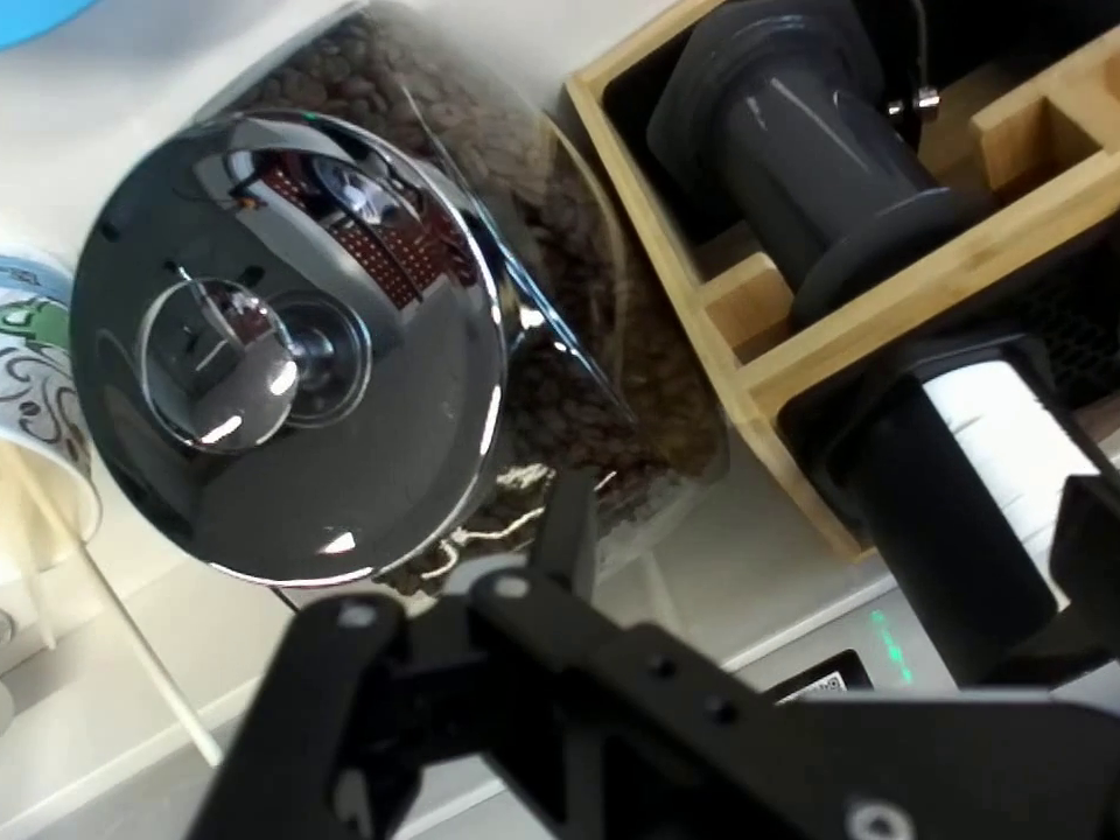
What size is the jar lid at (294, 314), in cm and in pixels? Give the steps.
Physical size ≈ 12.6 cm
Edges: (251, 580), (326, 118)
Apparent size = sqrt((326 - 251)^2 + (580 - 118)^2) = 468 px
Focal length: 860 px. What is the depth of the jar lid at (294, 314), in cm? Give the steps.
Distance = focal length * physical size / apparent size = 860 * 12.6 / 468 = 23.2 cm
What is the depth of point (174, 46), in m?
0.311
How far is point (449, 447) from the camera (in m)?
0.221
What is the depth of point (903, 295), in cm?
23.1
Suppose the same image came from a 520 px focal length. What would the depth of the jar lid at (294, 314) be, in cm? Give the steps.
Distance = focal length * physical size / apparent size = 520 * 12.6 / 468 = 14.0 cm
